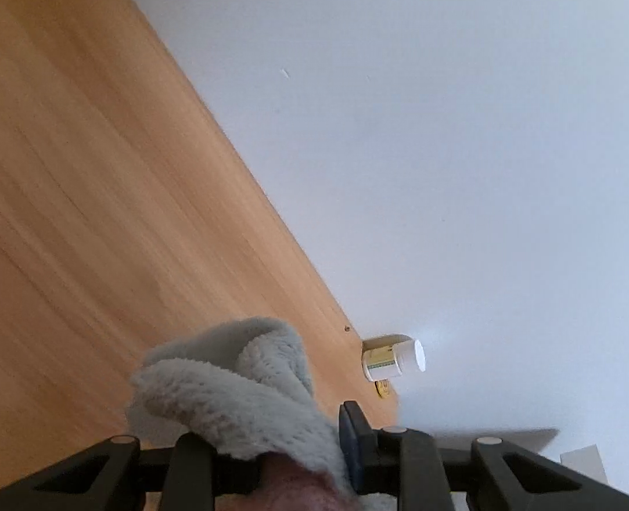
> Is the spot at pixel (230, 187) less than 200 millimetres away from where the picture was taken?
Nope.
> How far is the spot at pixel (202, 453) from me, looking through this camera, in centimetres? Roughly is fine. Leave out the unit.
8
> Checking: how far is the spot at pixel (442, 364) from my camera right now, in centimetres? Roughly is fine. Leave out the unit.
54
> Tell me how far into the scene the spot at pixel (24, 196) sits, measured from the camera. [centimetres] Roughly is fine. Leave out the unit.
19
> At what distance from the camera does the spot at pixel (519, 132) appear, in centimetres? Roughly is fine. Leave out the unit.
35
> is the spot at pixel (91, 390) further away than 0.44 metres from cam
Nope.
